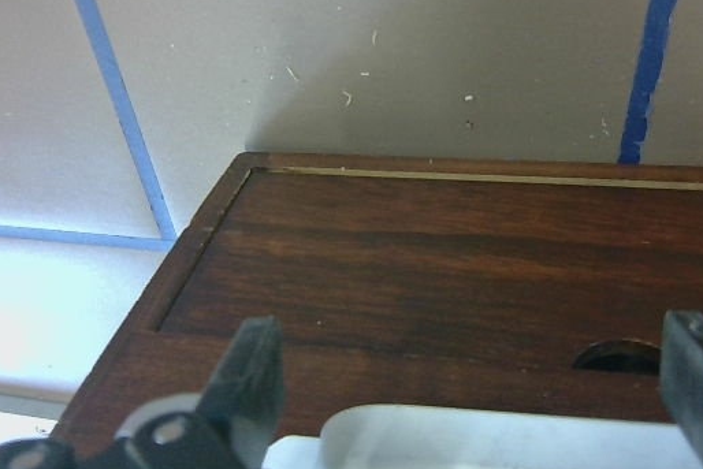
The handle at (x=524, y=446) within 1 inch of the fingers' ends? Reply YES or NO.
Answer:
NO
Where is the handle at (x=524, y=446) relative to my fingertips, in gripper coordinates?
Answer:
right by 1.5 cm, then down by 3.9 cm, then forward by 0.6 cm
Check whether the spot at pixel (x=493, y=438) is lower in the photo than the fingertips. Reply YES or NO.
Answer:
YES
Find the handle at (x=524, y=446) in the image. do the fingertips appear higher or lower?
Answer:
higher
